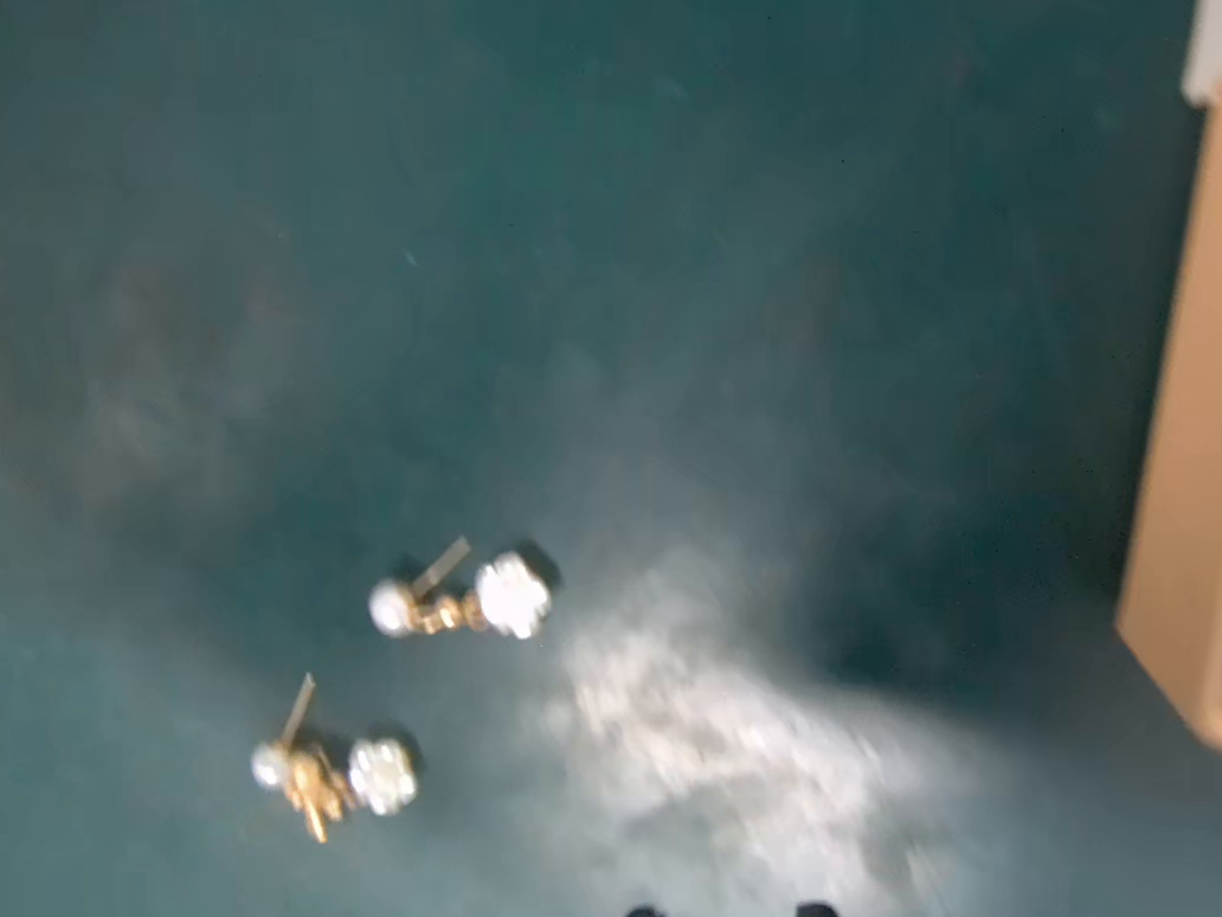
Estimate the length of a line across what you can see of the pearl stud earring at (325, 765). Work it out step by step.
True size ≈ 2.7 cm
Endpoints: (281, 735), (392, 813)
Apparent size = √((392 - 281)² + (813 - 735)²) = 136 px
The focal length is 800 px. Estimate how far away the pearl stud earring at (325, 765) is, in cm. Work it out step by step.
Distance from the camera = focal length · true size / apparent size = 800 · 2.7 / 136 = 15.9 cm
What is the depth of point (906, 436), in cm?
12.2
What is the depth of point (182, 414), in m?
0.15
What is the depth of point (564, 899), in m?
0.15
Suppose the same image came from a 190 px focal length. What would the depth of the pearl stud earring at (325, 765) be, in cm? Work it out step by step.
Distance from the camera = focal length · true size / apparent size = 190 · 2.7 / 136 = 3.8 cm
